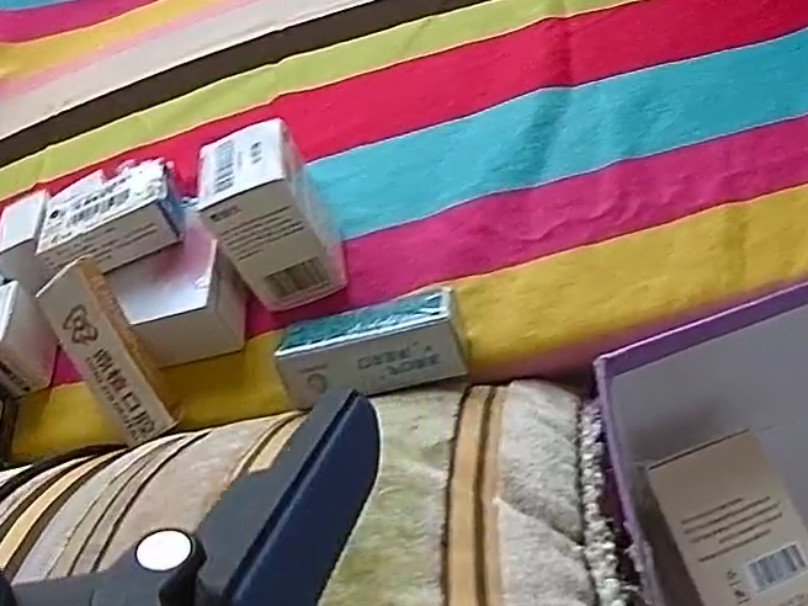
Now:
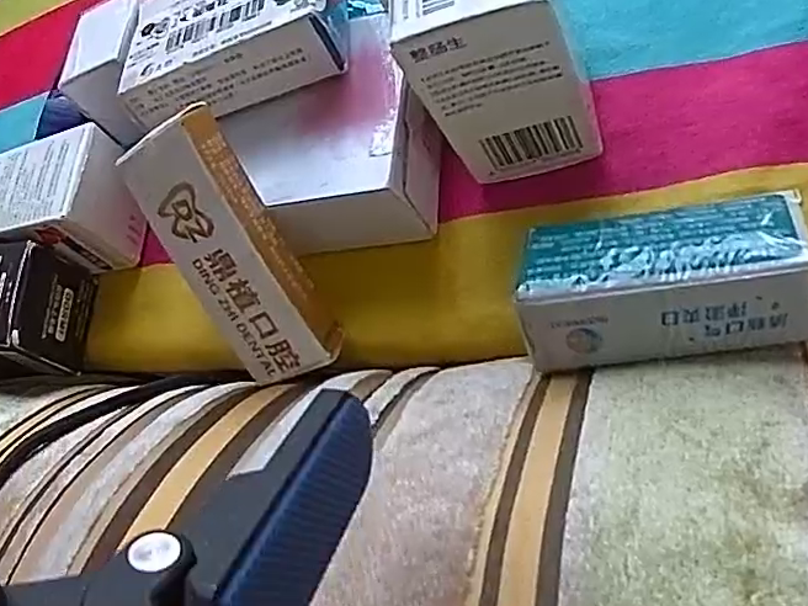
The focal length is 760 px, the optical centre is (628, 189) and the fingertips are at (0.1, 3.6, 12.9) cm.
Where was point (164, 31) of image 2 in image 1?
[64, 215]
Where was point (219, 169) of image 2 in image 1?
[102, 295]
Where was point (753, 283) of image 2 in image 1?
[410, 333]
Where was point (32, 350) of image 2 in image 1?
out of view
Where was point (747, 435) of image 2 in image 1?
[403, 423]
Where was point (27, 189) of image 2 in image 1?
out of view
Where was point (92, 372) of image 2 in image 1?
[17, 462]
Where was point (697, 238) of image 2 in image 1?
[386, 317]
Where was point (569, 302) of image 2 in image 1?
[304, 355]
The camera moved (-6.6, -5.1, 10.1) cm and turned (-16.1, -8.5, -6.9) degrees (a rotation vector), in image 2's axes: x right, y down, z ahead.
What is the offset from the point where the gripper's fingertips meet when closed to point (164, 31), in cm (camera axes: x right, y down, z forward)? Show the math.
In image 1: (64, 215)
Lens distortion: too large to triangulate
Depth ≈ 20.1 cm
Right of the camera ≈ -14.5 cm
Down from the camera ≈ -4.9 cm
Offset = (right, down, depth) - fingertips = (-14.5, -4.9, 20.1) - (0.1, 3.6, 12.9) = (-14.6, -8.5, 7.2) cm
Would the fingertips close on that exact spot? no
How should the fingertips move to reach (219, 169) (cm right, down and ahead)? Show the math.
In image 1: (102, 295)
Lens distortion: too large to triangulate
Depth ≈ 17.9 cm
Right of the camera ≈ -10.8 cm
Down from the camera ≈ -0.5 cm
Offset = (right, down, depth) - fingertips = (-10.8, -0.5, 17.9) - (0.1, 3.6, 12.9) = (-10.9, -4.1, 5.0) cm
Would the fingertips close on that exact spot? no
